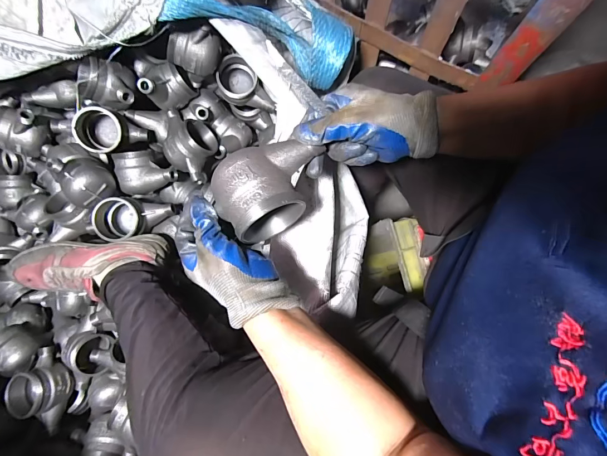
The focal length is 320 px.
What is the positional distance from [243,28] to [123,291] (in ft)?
1.404

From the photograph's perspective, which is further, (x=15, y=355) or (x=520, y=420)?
(x=15, y=355)

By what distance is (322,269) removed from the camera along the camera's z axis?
427 mm

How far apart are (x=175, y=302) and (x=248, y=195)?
0.776ft

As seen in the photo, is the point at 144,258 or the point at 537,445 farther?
the point at 144,258

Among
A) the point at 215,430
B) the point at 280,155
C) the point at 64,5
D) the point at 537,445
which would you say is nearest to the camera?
the point at 537,445

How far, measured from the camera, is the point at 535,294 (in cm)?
18.1

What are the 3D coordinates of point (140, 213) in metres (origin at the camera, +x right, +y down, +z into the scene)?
(-0.296, -0.026, 0.586)

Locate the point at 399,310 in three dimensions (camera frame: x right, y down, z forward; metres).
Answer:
(0.117, 0.100, 0.392)

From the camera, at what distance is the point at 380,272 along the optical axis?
37.39 inches

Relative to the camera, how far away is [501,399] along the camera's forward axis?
0.581ft

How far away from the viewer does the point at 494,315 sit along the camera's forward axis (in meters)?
0.203

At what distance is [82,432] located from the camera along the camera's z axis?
60.5cm

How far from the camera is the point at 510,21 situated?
3.242ft

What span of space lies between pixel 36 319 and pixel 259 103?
66.6cm

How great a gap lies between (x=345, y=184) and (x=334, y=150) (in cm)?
17.8

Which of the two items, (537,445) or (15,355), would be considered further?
(15,355)

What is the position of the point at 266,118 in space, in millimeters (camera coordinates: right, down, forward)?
(-83, -245, 723)

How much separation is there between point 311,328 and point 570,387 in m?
0.193

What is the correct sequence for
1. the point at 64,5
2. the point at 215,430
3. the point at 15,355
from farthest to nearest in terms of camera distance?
the point at 15,355 → the point at 64,5 → the point at 215,430

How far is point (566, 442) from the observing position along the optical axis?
138mm

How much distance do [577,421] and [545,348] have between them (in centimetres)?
3.4

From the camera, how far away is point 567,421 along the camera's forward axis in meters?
0.143
